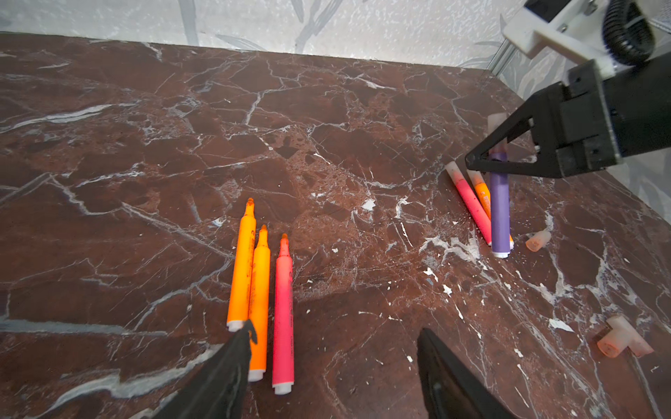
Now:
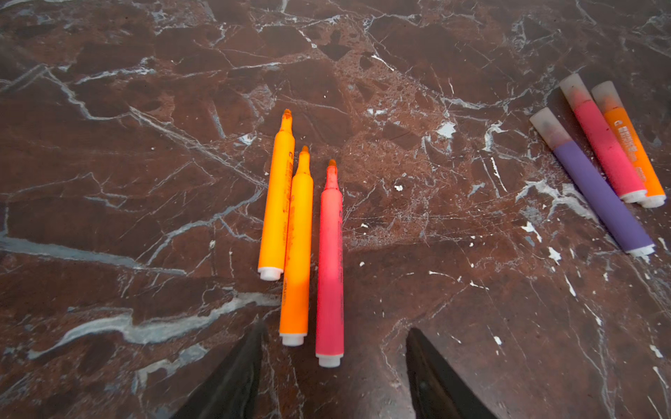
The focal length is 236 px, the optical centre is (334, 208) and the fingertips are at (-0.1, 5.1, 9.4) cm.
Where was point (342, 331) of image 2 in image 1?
[292, 364]
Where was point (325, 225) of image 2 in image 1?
[279, 284]
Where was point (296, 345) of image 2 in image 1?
[257, 380]
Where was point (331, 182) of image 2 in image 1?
[283, 251]
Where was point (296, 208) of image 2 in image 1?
[257, 273]
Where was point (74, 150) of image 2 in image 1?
[72, 241]
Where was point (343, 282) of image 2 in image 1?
[293, 326]
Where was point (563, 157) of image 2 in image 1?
[450, 218]
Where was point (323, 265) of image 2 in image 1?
[277, 315]
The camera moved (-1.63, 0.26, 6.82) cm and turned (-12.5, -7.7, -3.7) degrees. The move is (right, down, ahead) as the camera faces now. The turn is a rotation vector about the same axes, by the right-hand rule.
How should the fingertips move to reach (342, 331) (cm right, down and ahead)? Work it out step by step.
In image 1: (292, 364)
Lens distortion: small, but non-square pixels can throw off triangulation
Depth ≈ 13.4 cm
Right of the camera ≈ 0.5 cm
Down from the camera ≈ 6.5 cm
Offset = (right, down, depth) − fingertips = (0.5, 6.5, 13.4) − (-0.1, 5.1, 9.4) = (0.6, 1.4, 4.0) cm
Between the fingers? no
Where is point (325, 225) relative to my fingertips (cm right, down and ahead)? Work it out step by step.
In image 1: (279, 284)
Lens distortion: small
Without the rotation = (279, 284) rotated by (12.5, 7.7, 3.7) degrees = (310, 227)
Parallax in x = 310 − 325 = -15 px
Pixels from centre = 310 − 334 = -24 px
Depth = (focal length × move right − pixels from centre × move ahead) ÷ parallax = (236 × (-1.63) − (-24) × 6.82) ÷ (-15) = (-384.68 − (-163.68)) ÷ (-15) = -221 ÷ (-15) = 14.7 cm
Right of the camera = (x − centre x) × depth ÷ focal length = (325 − 334) × 14.7 ÷ 236 = -0.6 cm
Down from the camera = (y − centre y) × depth ÷ focal length = (225 − 208) × 14.7 ÷ 236 = 1.1 cm
Offset = (right, down, depth) − fingertips = (-0.6, 1.1, 14.7) − (-0.1, 5.1, 9.4) = (-0.5, -4.0, 5.3) cm
Between the fingers? no
